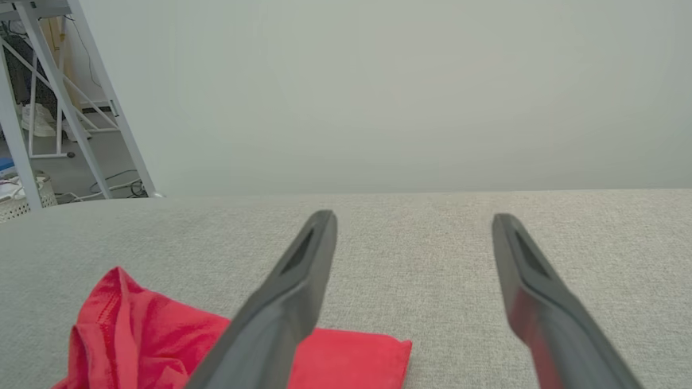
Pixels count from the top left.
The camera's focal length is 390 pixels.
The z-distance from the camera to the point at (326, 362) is 25 centimeters.
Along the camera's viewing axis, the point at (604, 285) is 28 centimeters out.
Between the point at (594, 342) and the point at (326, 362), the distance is 21 centimeters.
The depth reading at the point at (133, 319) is 25 centimeters.
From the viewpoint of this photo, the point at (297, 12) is 65 centimeters away.
